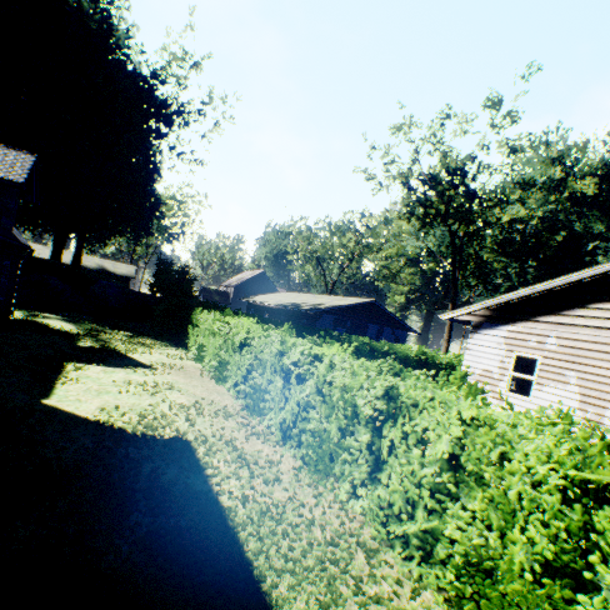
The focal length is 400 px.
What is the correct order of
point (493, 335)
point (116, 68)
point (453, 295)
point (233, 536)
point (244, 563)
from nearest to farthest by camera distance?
point (244, 563) → point (233, 536) → point (493, 335) → point (116, 68) → point (453, 295)

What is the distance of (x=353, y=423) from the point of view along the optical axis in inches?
278

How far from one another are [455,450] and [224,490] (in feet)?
11.0

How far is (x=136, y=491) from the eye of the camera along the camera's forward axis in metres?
5.30

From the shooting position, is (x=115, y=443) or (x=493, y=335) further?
(x=493, y=335)

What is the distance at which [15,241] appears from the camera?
1439 cm

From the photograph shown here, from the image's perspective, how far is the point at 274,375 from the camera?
10.1 metres

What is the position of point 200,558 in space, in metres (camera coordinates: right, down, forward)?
(-1.17, 2.83, 4.20)

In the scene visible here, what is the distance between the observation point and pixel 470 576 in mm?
4437

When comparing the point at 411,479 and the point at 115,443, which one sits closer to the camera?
the point at 411,479

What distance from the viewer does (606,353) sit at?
12623mm

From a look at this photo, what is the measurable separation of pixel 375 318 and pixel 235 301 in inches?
1740

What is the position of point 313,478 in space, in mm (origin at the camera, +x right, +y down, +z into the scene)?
(132, 3158, 7075)

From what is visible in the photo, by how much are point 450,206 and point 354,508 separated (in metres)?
39.0

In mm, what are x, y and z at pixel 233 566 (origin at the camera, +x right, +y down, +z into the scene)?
(-806, 2927, 4213)

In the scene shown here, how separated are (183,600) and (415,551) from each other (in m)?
2.93

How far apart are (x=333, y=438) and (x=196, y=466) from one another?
2.47m

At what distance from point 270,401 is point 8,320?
14.4 metres

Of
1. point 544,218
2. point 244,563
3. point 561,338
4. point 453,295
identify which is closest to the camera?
point 244,563

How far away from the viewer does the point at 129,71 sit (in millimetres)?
42527

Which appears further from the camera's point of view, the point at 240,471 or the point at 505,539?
the point at 240,471

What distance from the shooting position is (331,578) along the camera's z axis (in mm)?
4403

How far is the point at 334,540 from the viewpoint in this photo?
5.25m
